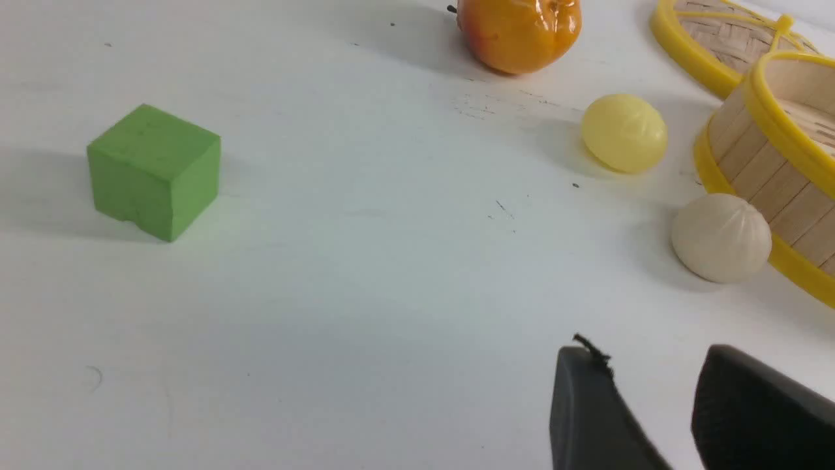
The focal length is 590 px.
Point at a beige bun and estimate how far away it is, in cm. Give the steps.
Location: (721, 237)
Opposite edges: (698, 198), (744, 278)
Size in the image = √((744 - 698)² + (278 - 198)²) = 92 px
Actual size ≈ 5.0 cm
Distance = focal length · actual size / size in the image = 590 · 5.0 / 92 = 32.1 cm
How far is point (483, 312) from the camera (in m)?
0.263
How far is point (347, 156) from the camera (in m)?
0.307
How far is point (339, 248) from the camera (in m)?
0.263
